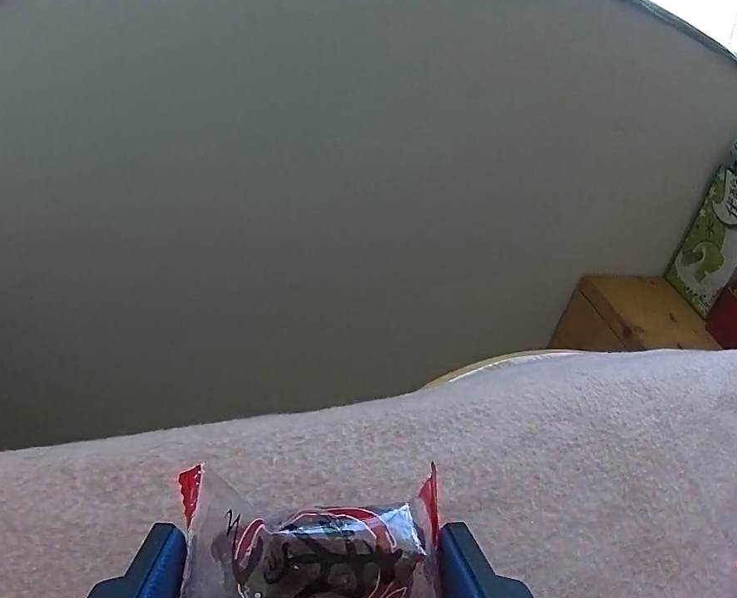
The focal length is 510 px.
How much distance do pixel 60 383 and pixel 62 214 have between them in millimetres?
250

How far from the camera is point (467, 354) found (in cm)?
79.8

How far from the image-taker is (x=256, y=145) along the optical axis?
0.475 meters

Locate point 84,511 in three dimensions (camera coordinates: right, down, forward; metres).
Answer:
(-0.077, 0.055, 0.113)

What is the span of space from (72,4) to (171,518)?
42.6cm

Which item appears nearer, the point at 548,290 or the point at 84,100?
the point at 84,100

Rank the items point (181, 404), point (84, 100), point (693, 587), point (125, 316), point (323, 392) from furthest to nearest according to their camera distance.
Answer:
point (323, 392), point (181, 404), point (125, 316), point (84, 100), point (693, 587)

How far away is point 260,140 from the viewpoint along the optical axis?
473 millimetres

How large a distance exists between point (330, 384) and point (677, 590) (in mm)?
635

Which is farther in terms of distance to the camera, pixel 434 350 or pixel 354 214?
pixel 434 350

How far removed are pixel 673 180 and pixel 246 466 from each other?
79.7cm

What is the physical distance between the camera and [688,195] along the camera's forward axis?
71.9cm

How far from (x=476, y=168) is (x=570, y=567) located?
51.0 cm

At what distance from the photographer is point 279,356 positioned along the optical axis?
0.665m

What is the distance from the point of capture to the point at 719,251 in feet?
2.342

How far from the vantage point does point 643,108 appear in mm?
588

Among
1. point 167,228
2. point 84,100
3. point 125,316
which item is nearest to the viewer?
point 84,100

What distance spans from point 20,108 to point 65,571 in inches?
16.92

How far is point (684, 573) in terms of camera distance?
4.95 inches

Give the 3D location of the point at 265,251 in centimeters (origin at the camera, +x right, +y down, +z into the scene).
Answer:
(-11.2, -5.4, 55.7)

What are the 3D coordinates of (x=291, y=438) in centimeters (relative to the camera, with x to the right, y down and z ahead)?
(-2.3, 4.1, 14.5)

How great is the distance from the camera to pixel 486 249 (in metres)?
0.664

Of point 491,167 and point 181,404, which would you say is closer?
point 491,167
